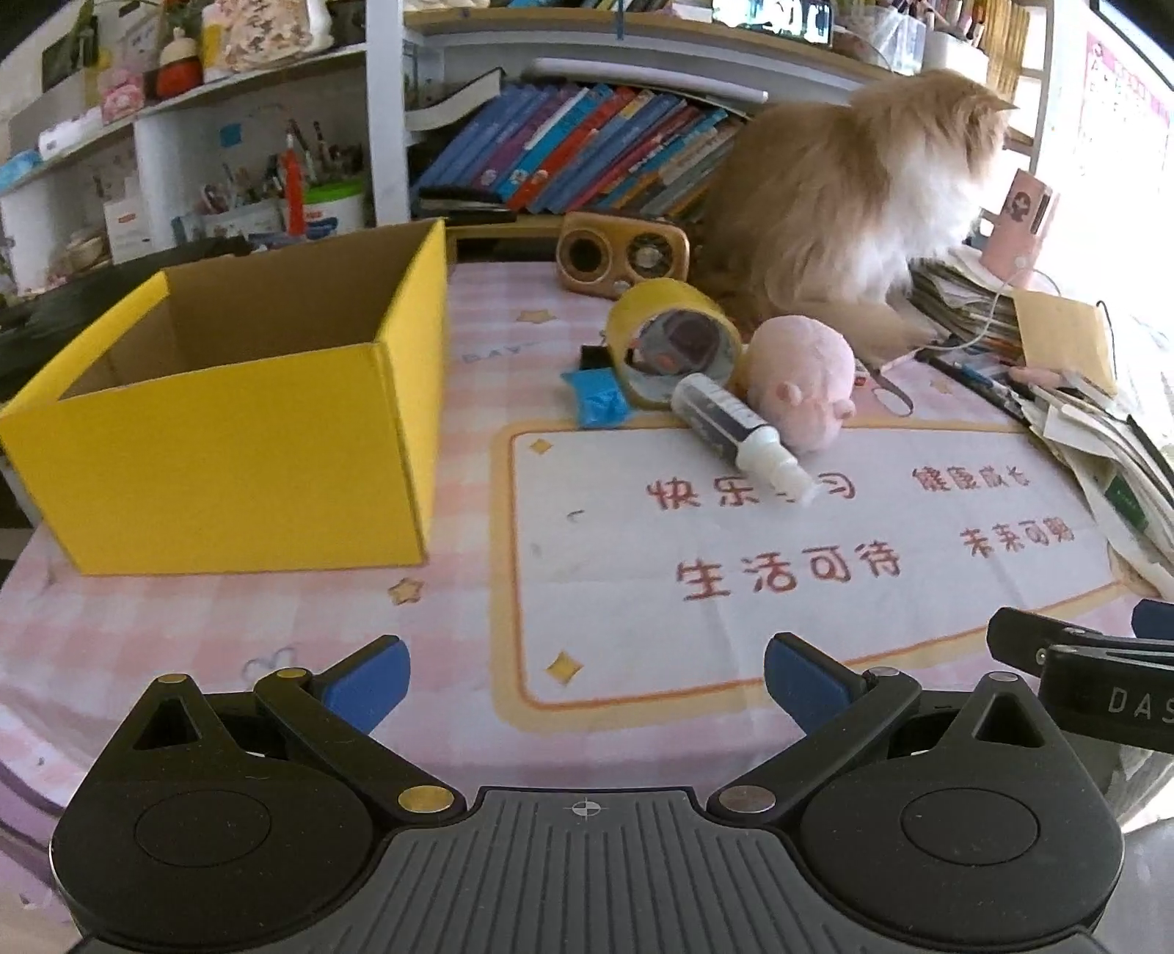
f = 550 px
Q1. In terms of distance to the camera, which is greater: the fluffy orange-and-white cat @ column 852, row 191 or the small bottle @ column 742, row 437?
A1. Farther: the fluffy orange-and-white cat

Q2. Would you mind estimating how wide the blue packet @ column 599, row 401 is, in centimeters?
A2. I'd say 3.1 cm.

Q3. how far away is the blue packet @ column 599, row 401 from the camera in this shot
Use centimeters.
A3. I'd say 34.6 cm.

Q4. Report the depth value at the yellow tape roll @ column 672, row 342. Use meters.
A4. It's about 0.374 m away.

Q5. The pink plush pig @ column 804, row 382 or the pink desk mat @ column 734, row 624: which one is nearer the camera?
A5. The pink desk mat.

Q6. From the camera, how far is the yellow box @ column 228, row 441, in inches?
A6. About 7.6 in.

